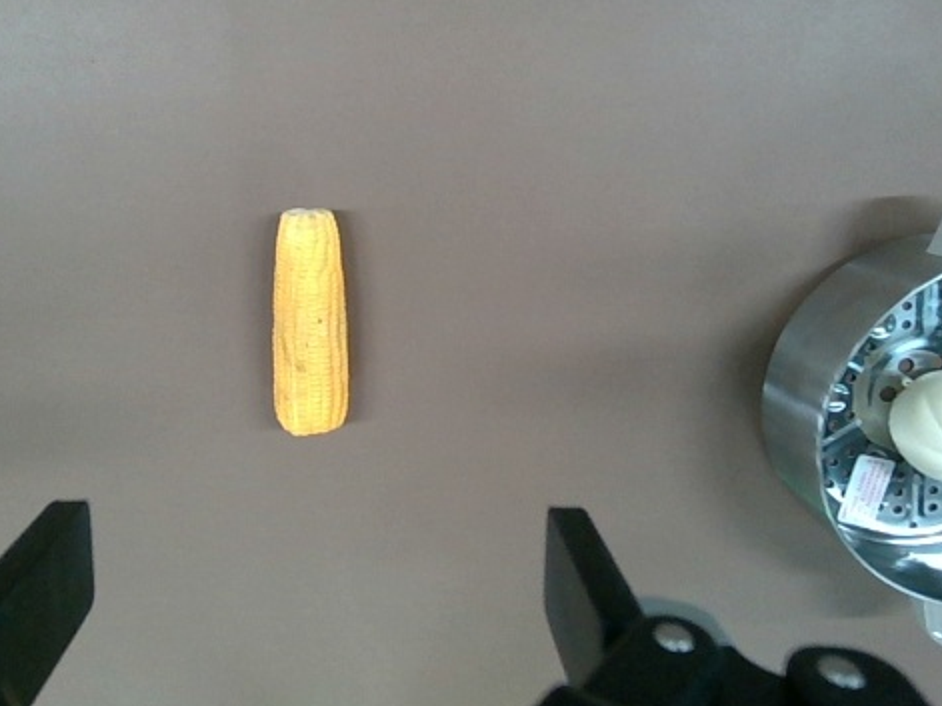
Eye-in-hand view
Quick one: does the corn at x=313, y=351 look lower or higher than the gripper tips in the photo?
higher
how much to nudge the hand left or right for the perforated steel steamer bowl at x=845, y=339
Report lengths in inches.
right by 12 in
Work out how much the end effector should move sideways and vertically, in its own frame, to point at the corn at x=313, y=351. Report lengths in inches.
left by 1 in, down by 2 in
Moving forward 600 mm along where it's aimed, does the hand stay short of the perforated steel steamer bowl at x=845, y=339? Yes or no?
no
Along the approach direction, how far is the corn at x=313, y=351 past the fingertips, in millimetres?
approx. 344 mm
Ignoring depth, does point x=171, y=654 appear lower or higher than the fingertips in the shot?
lower
